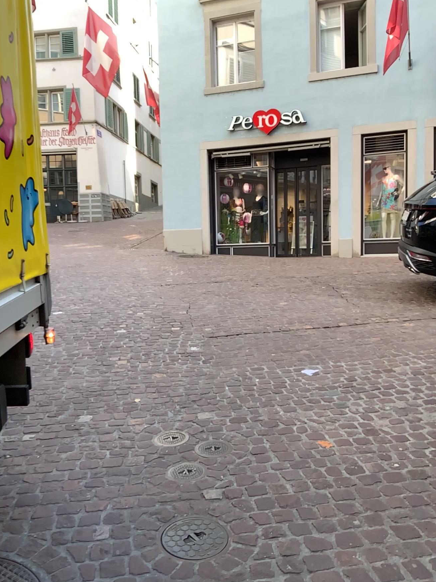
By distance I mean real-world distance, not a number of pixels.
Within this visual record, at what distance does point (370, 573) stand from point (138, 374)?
2587mm

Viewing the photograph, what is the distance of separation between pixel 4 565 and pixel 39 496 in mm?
466

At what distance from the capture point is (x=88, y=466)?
275 centimetres

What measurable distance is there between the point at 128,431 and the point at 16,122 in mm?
1817

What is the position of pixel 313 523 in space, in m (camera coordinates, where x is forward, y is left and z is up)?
(2.23, -0.40, -0.97)

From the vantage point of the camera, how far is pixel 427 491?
8.08 feet

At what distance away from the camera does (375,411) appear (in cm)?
336

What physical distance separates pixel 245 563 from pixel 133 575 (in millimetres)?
416

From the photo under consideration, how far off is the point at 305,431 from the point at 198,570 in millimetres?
1298

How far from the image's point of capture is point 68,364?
4433mm

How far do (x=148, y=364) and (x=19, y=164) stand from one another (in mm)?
2463

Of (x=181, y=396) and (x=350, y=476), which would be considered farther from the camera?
(x=181, y=396)

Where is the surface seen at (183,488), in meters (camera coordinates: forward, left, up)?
(2.53, 0.16, -0.94)

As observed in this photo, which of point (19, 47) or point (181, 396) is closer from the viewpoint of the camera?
point (19, 47)

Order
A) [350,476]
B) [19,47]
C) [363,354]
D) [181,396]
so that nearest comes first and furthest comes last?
[19,47] < [350,476] < [181,396] < [363,354]

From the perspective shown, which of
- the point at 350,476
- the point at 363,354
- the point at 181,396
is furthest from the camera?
the point at 363,354

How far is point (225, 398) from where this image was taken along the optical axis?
367 centimetres

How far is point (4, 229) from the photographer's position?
214 centimetres

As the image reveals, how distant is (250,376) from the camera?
4.10m

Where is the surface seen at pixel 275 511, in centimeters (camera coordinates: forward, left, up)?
(233, -25, -96)

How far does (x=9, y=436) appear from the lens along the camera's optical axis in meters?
3.10

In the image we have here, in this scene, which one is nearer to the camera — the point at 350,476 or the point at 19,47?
the point at 19,47

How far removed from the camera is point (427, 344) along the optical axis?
468 cm
